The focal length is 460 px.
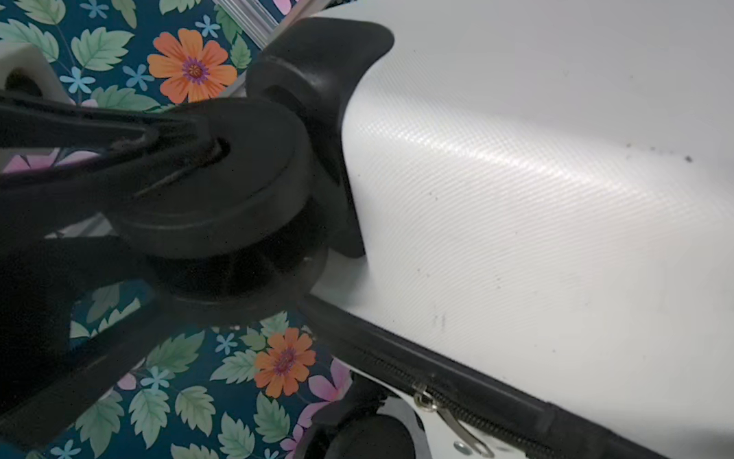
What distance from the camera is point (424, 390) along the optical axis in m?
0.16

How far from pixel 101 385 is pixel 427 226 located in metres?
0.11

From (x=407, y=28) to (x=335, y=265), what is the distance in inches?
3.30

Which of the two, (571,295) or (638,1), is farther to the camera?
(638,1)

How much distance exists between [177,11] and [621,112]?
81.0 cm

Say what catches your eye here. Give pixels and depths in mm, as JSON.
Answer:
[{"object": "raised wheel", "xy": [232, 192], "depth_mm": 137}, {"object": "zipper", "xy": [503, 414], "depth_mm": 139}]

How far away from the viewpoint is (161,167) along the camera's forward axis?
0.14m

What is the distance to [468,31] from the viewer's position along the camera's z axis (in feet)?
0.52

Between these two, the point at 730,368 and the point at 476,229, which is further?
the point at 476,229

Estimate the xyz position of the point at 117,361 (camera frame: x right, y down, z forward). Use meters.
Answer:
(-0.073, 0.038, 0.161)

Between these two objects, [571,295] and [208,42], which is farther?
[208,42]

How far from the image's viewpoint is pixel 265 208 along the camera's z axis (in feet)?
0.45

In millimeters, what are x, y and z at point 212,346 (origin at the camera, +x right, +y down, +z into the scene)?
(-219, 166, 763)

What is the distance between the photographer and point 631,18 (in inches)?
5.49

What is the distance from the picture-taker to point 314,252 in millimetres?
161

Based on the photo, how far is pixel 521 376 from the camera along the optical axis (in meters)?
0.14

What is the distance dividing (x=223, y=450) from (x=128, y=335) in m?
0.66

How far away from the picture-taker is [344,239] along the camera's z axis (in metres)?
0.16
